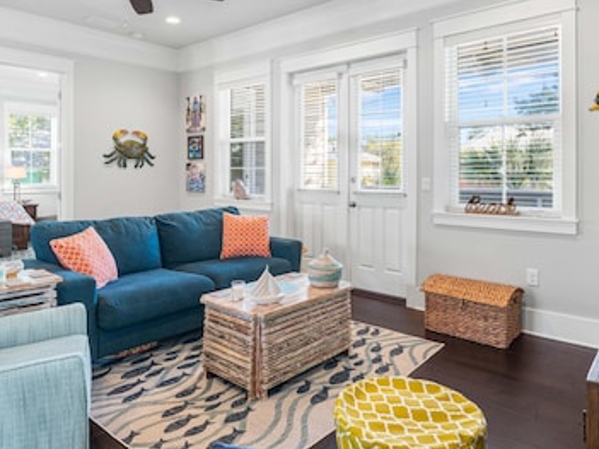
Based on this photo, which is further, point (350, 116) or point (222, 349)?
point (350, 116)

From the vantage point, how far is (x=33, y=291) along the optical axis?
2518mm

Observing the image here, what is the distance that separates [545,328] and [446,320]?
0.71 metres

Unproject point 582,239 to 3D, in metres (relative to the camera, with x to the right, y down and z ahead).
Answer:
(1.97, 0.08, 3.30)

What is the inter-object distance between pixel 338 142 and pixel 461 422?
3.47 metres

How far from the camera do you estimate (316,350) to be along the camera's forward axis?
290 centimetres

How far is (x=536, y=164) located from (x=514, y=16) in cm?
114

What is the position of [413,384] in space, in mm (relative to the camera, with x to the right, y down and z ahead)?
(422, 584, 1804)

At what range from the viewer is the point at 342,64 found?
455cm

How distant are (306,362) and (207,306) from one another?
677 millimetres

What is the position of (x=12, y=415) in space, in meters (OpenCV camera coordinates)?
(-0.96, 0.62, 1.58)

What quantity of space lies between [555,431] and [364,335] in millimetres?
1403

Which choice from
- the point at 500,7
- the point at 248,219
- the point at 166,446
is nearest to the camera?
the point at 166,446

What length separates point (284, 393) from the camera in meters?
2.65

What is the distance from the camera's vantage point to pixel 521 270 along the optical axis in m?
3.58

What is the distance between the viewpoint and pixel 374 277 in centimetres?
458

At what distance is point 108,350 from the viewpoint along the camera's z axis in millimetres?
2925

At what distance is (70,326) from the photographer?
7.35ft

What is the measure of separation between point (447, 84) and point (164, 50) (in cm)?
392

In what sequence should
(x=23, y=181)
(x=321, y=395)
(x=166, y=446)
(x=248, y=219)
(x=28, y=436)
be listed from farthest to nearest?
1. (x=23, y=181)
2. (x=248, y=219)
3. (x=321, y=395)
4. (x=166, y=446)
5. (x=28, y=436)

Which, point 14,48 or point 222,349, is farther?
point 14,48

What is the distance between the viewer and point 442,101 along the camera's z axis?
3.80 metres

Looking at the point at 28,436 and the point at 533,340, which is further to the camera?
the point at 533,340
